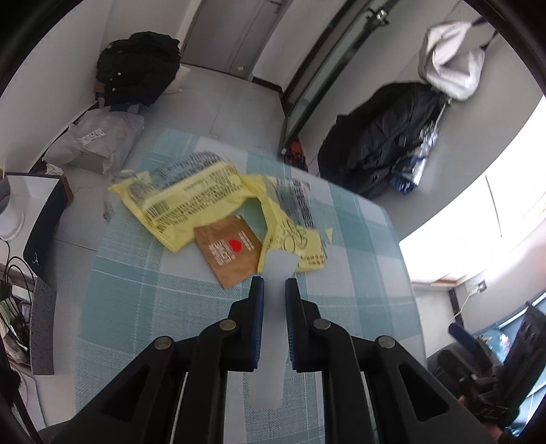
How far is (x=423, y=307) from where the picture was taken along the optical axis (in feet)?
3.36

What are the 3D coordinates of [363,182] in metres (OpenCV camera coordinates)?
(0.249, -0.136, 0.526)

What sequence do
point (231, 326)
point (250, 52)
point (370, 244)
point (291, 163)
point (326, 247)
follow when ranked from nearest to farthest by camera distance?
point (231, 326)
point (326, 247)
point (370, 244)
point (291, 163)
point (250, 52)

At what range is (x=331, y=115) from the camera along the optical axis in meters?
0.91

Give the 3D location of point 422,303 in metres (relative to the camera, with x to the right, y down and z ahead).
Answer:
(0.973, 0.458, 1.046)

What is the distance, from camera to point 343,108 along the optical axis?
82.8 cm

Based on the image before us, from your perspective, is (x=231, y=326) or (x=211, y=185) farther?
(x=211, y=185)

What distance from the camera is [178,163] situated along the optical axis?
18.4 cm

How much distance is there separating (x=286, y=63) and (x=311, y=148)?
153.1cm

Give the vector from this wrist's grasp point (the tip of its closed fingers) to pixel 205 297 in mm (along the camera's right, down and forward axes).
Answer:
(-55, 19, 33)

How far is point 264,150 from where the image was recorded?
113.6cm

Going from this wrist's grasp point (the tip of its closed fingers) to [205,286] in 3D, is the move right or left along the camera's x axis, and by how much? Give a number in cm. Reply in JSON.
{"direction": "left", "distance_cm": 5.7}

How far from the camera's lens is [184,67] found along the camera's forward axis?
921 millimetres

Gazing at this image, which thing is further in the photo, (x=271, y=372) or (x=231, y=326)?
(x=271, y=372)

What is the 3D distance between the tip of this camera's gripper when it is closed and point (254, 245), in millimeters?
85

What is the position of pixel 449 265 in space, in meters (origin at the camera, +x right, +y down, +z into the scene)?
(0.911, 0.171, 0.779)

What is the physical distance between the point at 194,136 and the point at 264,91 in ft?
6.73

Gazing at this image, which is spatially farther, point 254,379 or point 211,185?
point 211,185

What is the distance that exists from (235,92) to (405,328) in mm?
1927

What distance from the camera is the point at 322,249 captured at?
0.24m

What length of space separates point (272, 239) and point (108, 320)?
167 mm

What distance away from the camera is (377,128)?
0.44 m

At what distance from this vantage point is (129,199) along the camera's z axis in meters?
0.15

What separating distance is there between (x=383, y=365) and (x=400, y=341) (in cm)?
25.8

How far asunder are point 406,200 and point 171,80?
1126mm

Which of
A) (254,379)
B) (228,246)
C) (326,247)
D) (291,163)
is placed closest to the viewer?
(254,379)

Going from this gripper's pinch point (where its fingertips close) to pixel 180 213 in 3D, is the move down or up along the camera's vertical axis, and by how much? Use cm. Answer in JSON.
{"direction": "up", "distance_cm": 5.2}
